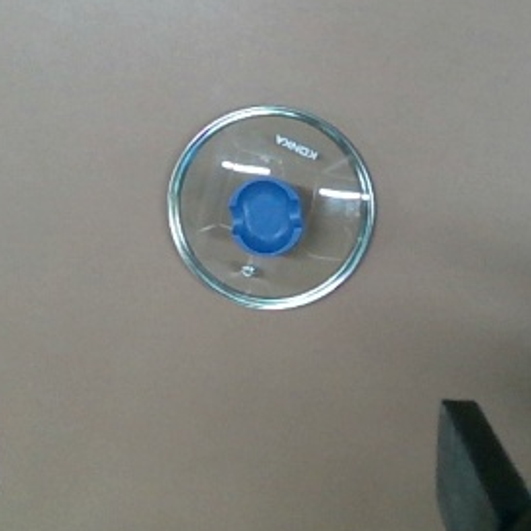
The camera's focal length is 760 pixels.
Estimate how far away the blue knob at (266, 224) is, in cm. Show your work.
Actual span ≈ 6.0 cm
Edge pixels: (266, 177), (266, 255)
Apparent span = 255 - 177 = 78 px
Depth = focal length × actual span / apparent span = 760 × 6.0 / 78 = 58.5 cm
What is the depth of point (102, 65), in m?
0.641
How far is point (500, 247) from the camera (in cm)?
62.8
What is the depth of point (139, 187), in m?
0.648
